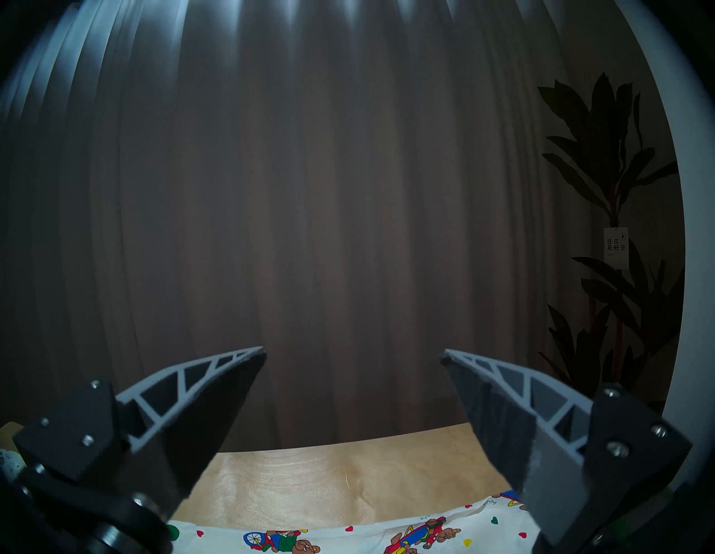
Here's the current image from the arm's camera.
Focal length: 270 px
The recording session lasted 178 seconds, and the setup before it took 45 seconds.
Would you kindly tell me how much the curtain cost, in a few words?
Can't tell from the photo.

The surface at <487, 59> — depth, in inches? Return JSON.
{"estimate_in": 34.5}

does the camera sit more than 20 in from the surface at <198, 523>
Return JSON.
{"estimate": false}

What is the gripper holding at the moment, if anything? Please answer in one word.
Nothing

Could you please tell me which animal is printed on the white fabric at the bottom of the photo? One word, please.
Bear

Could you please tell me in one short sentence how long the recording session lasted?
The recording session lasted 178 seconds.

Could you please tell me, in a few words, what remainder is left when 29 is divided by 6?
A remainder of 5.

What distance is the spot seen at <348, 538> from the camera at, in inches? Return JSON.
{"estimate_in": 9.7}

